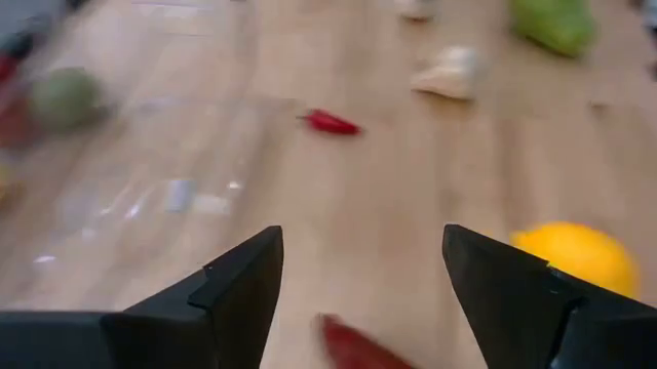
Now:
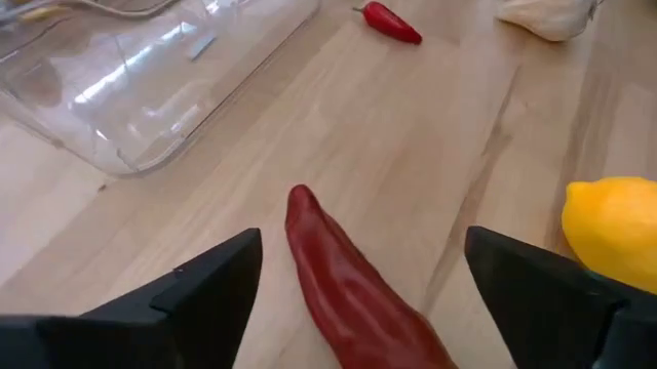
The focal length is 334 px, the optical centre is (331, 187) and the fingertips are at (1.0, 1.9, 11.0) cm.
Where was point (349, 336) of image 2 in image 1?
out of view
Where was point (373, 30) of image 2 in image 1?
[320, 131]
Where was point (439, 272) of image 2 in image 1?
[447, 339]
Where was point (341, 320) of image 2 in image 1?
out of view
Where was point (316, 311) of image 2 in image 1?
out of view
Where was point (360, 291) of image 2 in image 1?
out of view
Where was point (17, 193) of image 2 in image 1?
out of view
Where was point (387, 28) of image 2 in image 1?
[333, 128]
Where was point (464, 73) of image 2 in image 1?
[405, 148]
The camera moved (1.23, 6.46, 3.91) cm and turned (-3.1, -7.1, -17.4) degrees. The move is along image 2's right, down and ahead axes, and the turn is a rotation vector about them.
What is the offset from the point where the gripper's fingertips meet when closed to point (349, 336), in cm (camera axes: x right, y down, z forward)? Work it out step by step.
In image 1: out of view, so can't triangulate
Depth: about 13.3 cm
Right of the camera = (x - centre x) * depth / focal length = (349 - 331) * 13.3 / 334 = 0.7 cm
Down from the camera = (y - centre y) * depth / focal length = (336 - 187) * 13.3 / 334 = 5.9 cm
From the fingertips = (right, down, depth) - fingertips = (0.7, 5.9, 13.3) - (1.0, 1.9, 11.0) = (-0.3, 4.0, 2.3) cm
Between the fingers? no
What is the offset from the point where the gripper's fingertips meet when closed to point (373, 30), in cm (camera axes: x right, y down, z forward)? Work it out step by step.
In image 1: (320, 131)
Lens distortion: small
Corrected for the turn = (320, 131) rotated by (3.1, 7.1, 17.4) degrees = (381, 118)
Disparity in y = 118 - 30 = 88 px
Pixels from centre = 118 - 187 = -69 px
Depth = (focal length * move down - pixels from centre * move ahead) / disparity = (334 * 6.46 - (-69) * 3.91) / 88 = (2157.64 - (-269.79)) / 88 = 2427.43 / 88 = 27.6 cm
Right of the camera: about 3.5 cm
Down from the camera: about -13.2 cm
From the fingertips = (right, down, depth) - fingertips = (3.5, -13.2, 27.6) - (1.0, 1.9, 11.0) = (2.5, -15.1, 16.6) cm
Between the fingers? no
